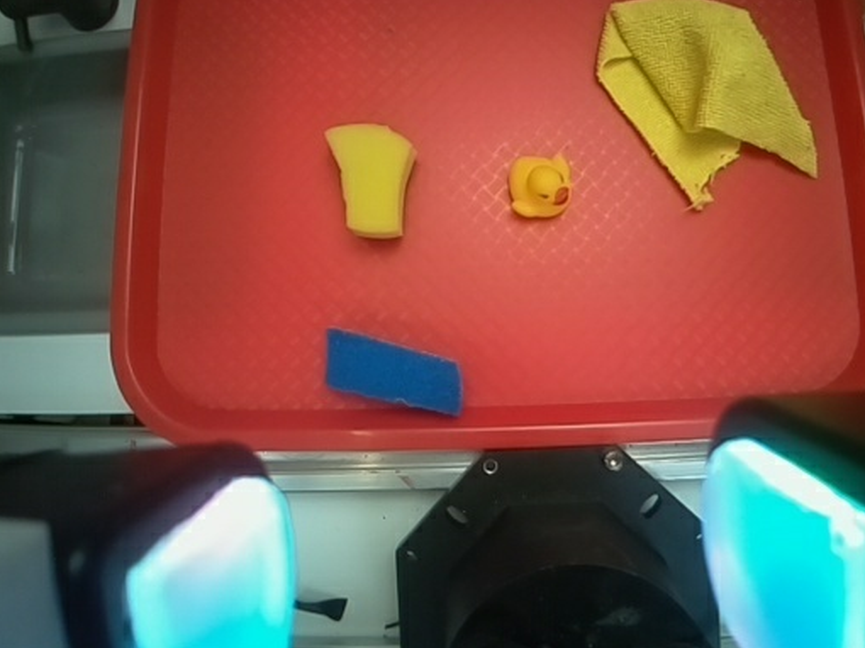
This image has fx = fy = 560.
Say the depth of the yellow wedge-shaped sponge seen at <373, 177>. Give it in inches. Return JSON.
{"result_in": 10.7}

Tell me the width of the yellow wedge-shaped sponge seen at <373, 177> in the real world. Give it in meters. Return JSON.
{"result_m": 0.035}

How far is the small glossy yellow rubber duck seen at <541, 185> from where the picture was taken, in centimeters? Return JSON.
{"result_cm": 27.6}

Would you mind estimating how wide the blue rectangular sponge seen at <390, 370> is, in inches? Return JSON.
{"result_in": 1.0}

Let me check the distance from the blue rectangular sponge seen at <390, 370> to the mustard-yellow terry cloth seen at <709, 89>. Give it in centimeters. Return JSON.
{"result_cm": 20.7}

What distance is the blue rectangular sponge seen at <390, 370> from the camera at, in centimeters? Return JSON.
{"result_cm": 26.7}

